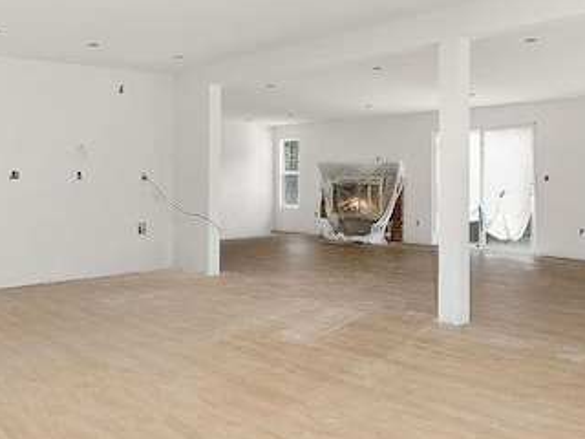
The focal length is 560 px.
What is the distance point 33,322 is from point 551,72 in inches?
234

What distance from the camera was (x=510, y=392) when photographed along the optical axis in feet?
10.2

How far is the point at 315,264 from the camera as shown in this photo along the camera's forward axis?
779cm

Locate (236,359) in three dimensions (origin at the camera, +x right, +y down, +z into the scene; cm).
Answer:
(-36, 89, 367)

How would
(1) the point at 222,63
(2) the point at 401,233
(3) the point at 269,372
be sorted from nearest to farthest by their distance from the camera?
1. (3) the point at 269,372
2. (1) the point at 222,63
3. (2) the point at 401,233

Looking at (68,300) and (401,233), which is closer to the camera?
(68,300)

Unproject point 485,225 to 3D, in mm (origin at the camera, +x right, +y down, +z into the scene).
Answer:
(3249, 85, 9529)

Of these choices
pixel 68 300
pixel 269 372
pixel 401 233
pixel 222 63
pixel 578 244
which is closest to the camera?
pixel 269 372

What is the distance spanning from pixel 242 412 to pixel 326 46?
3576mm

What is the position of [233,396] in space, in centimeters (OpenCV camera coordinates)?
(-32, 93, 306)

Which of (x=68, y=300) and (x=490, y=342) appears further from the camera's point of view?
(x=68, y=300)

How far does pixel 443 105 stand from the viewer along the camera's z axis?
4.43m

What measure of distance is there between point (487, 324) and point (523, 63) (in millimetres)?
2978

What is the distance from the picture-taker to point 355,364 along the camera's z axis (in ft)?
11.7

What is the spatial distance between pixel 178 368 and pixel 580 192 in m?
7.11

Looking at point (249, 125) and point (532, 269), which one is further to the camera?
point (249, 125)

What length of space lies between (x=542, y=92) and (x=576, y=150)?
1.20m

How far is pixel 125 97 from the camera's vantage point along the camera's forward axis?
6.85m

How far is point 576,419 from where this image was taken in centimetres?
276

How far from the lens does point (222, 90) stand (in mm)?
7273

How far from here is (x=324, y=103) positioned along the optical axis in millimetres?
8839

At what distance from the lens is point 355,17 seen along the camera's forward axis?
453 centimetres

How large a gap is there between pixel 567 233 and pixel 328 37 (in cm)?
544
